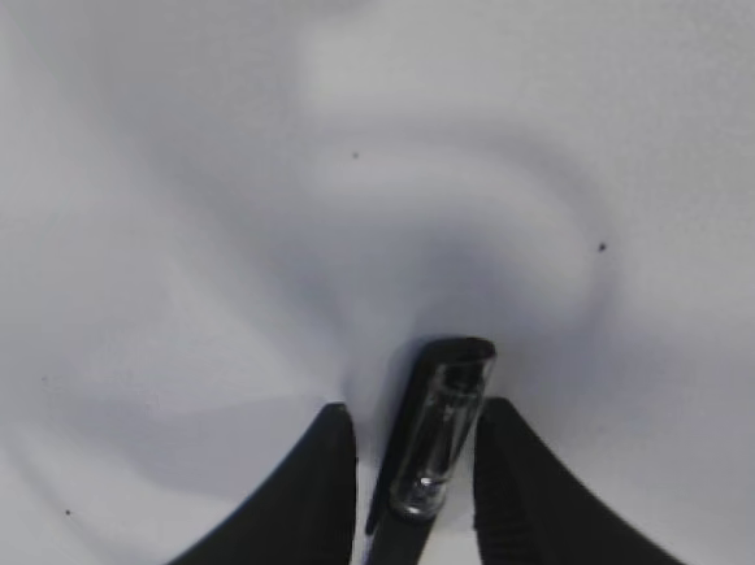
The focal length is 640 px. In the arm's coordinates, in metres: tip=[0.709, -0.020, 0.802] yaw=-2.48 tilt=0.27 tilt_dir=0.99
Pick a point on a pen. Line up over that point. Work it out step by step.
Pen: pixel (441, 430)
Going straight down, the gripper lands at: (412, 421)
Gap right in the picture ≈ 0.007 m
Gap up in the picture ≈ 0.004 m
Picture right, in the arm's axes = (cos(yaw), sin(yaw)) = (cos(-2.48), sin(-2.48)) = (-0.789, -0.614)
Picture up, in the arm's axes = (-sin(yaw), cos(yaw)) = (0.614, -0.789)
Move = gap right × picture right + gap up × picture up = 0.007 × (-0.789, -0.614) + 0.004 × (0.614, -0.789) = (-0.003, -0.007) m
Target = tip + move = (0.709, -0.020) + (-0.003, -0.007) = (0.706, -0.027) m
Distance to move = √((-0.003)² + (-0.007)²) = 0.008 m
Already lined up (within 0.02 m)? 0.008 < 0.02, so yes
